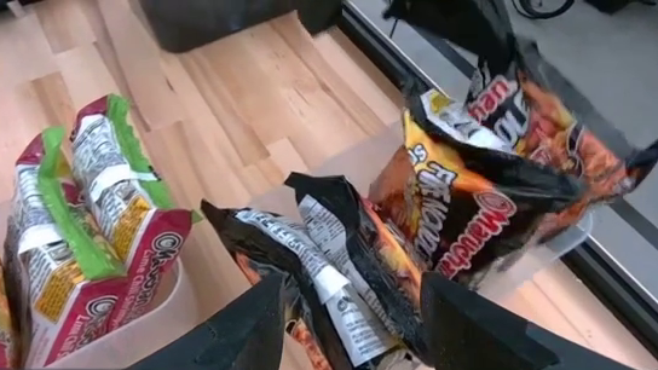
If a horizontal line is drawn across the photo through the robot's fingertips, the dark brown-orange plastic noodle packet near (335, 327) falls below it.
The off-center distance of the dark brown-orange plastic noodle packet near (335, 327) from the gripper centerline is 0.5 cm left.
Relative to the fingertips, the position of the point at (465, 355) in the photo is lower.
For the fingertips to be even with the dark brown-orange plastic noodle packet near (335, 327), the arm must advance 4.5 cm.
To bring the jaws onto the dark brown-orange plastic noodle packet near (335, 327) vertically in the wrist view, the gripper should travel 4.5 cm down.
